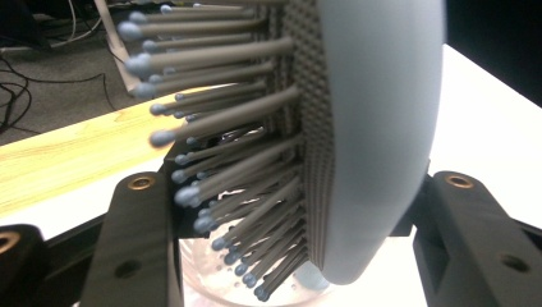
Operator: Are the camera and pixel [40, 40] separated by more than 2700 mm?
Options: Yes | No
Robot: No
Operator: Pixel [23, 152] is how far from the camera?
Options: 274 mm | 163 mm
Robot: 274 mm
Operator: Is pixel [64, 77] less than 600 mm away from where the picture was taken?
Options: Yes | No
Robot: No
